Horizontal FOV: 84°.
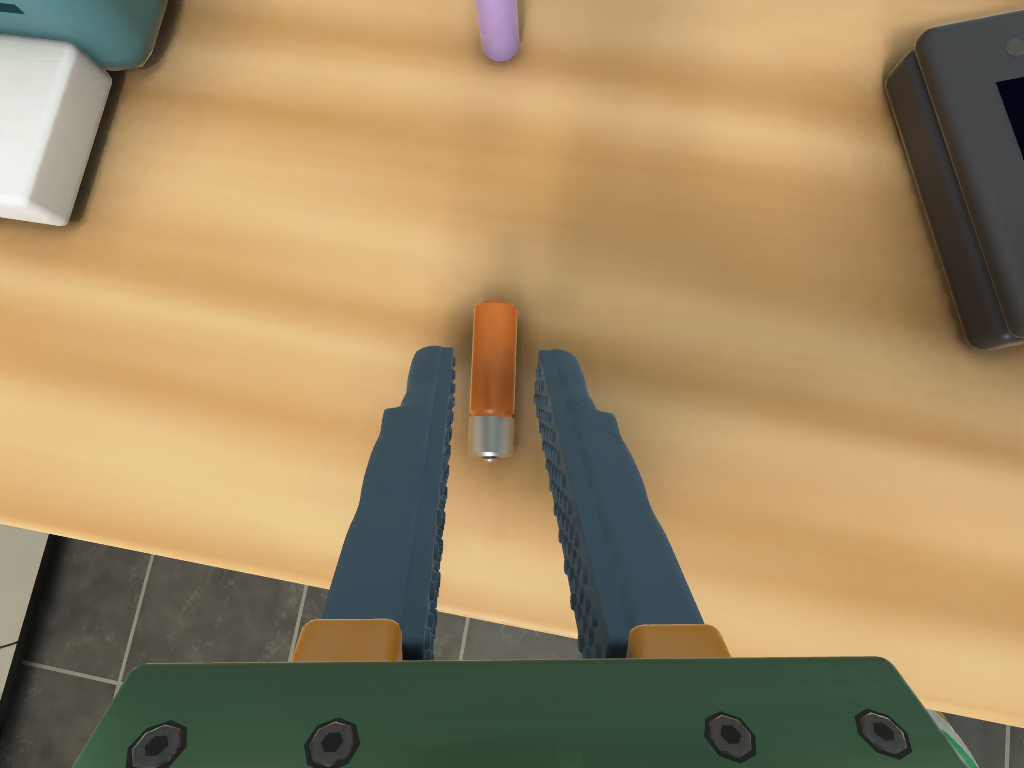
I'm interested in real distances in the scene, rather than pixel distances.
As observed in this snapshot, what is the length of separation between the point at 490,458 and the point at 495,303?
4.9 centimetres

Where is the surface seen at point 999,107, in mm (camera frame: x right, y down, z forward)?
(144, -81, 168)

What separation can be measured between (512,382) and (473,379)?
1.2cm

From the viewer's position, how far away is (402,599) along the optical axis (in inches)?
3.12

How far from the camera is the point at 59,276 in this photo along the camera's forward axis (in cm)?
20.7

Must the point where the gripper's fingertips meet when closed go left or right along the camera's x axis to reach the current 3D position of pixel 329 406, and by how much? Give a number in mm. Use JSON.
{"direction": "left", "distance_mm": 57}

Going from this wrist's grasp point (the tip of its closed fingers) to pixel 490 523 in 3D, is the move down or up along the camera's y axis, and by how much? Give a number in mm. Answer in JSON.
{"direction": "down", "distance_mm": 48}

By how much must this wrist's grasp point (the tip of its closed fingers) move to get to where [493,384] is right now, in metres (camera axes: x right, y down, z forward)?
(-0.001, 0.003, 0.008)

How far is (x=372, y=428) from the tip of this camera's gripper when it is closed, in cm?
5.0

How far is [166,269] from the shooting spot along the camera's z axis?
204 millimetres

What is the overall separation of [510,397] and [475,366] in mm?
15

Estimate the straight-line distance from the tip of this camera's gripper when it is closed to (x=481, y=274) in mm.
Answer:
45

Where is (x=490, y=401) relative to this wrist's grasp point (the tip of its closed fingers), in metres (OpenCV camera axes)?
(-0.002, 0.008, 0.007)

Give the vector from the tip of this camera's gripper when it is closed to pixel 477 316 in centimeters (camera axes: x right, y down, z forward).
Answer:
(-0.6, -1.9, 1.4)

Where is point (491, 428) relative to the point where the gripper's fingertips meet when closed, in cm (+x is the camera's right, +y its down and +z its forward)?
(-0.1, 1.6, 0.6)

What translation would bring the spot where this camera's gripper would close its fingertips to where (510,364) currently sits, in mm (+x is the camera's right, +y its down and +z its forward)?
(4, -3, 12)

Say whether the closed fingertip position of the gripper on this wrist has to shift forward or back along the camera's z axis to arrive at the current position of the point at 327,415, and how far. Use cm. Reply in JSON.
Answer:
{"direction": "forward", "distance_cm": 2.4}

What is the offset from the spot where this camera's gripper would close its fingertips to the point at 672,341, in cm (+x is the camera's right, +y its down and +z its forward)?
(5.8, -1.1, 2.1)

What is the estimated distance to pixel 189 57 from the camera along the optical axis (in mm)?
219

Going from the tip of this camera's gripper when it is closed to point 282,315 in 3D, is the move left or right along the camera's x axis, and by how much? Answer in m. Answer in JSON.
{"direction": "left", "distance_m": 0.075}
